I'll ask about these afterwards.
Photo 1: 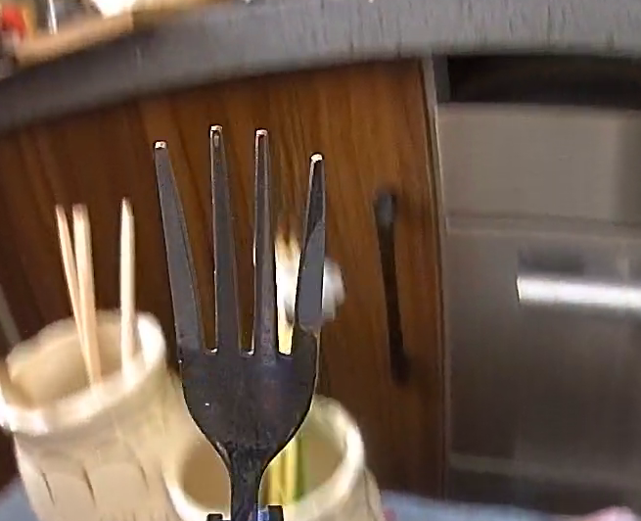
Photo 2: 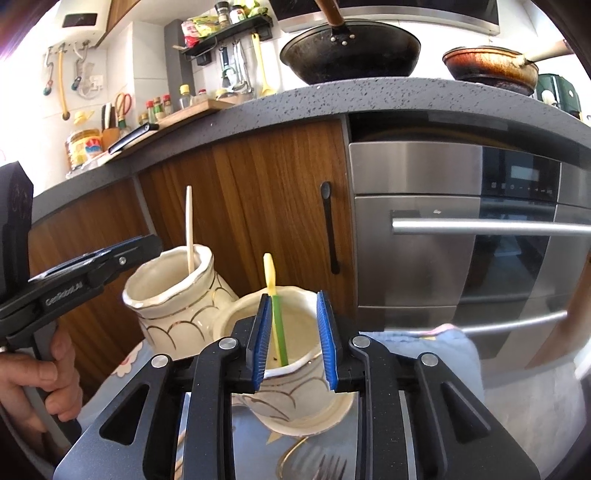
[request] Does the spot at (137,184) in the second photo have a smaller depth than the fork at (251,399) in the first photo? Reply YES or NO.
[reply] NO
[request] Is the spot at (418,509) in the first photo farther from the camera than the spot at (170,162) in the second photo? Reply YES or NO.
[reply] NO
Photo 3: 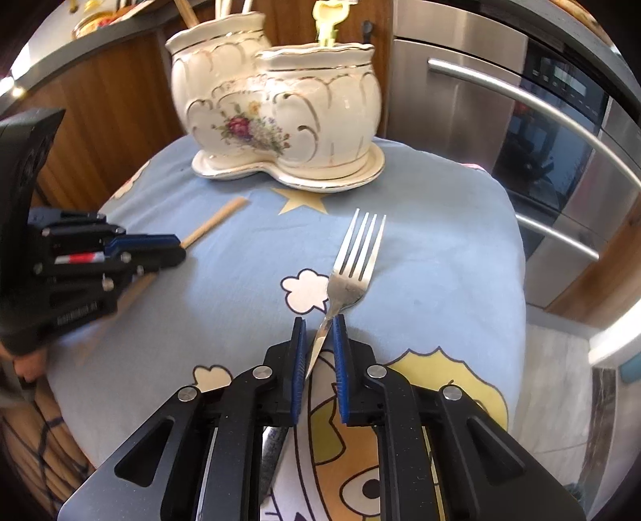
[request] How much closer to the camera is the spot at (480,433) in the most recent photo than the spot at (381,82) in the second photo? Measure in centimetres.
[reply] 16.0 cm
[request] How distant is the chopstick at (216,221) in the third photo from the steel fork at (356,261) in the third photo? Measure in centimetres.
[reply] Approx. 11.4 cm
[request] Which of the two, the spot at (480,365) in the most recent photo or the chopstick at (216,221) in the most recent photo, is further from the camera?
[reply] The chopstick at (216,221) in the most recent photo
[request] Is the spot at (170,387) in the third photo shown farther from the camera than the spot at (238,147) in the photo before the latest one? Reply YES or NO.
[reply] NO
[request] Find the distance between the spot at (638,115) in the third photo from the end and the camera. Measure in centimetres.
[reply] Approx. 33.5 cm
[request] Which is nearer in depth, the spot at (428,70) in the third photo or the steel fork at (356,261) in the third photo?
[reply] The steel fork at (356,261) in the third photo
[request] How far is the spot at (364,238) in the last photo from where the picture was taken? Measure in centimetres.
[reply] Approx. 16.5 cm
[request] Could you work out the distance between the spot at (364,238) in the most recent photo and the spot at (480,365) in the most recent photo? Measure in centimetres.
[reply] Approx. 11.0 cm
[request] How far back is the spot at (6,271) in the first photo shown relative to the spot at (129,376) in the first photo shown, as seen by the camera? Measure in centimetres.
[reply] Approx. 36.0 cm
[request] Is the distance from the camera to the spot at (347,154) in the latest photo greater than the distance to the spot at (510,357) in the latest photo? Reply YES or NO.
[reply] YES
